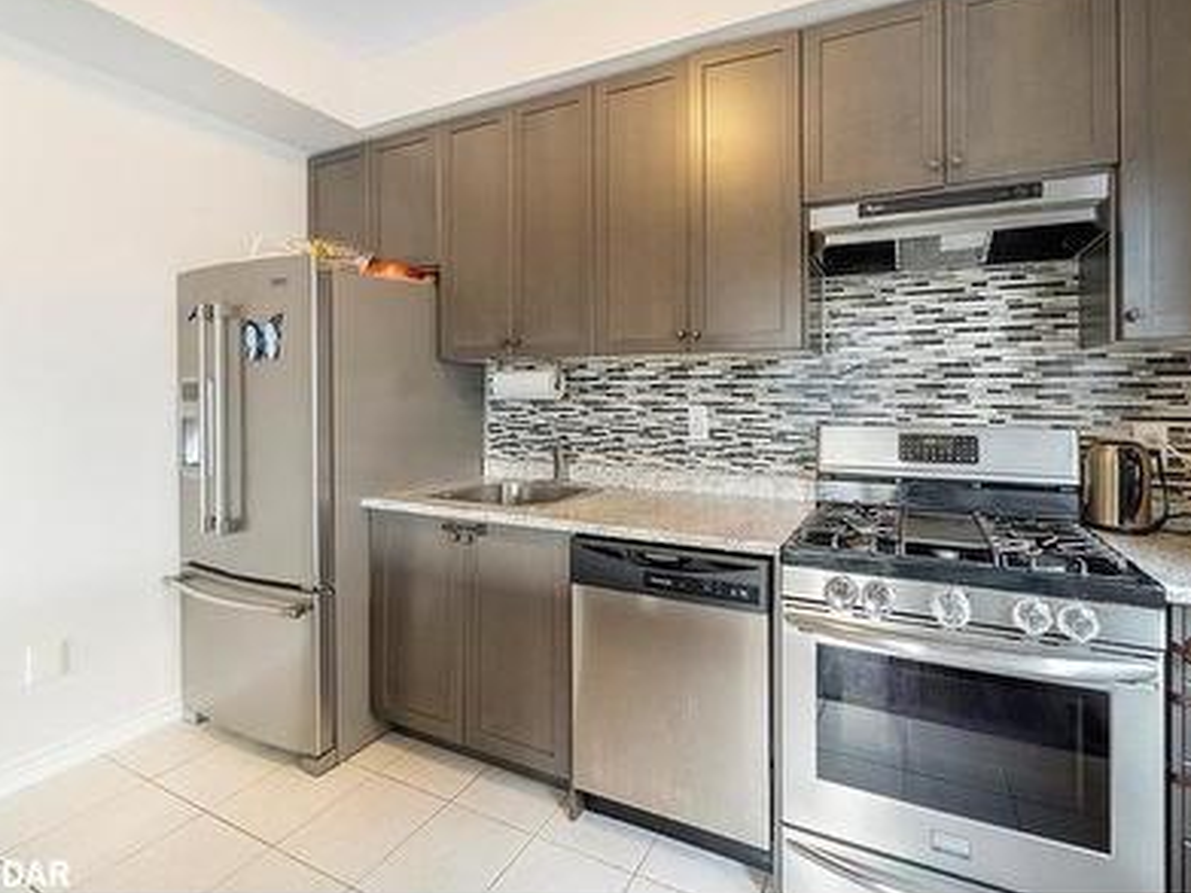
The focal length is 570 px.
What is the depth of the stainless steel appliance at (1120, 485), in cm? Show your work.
Edge pixels: (1125, 438), (1125, 532)
True size: about 23.9 cm
Size in the image = 532 - 438 = 94 px
Distance = focal length * true size / size in the image = 570 * 23.9 / 94 = 144.9 cm
